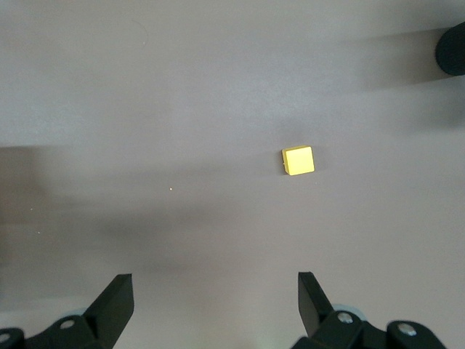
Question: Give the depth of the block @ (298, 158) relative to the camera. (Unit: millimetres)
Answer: 539 mm.

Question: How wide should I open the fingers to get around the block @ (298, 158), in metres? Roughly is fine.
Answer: 0.05 m.

